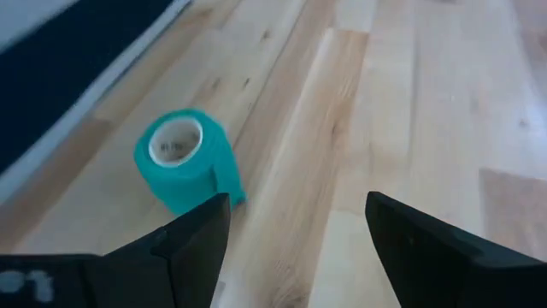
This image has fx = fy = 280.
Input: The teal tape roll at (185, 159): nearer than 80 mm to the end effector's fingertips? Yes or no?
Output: Yes
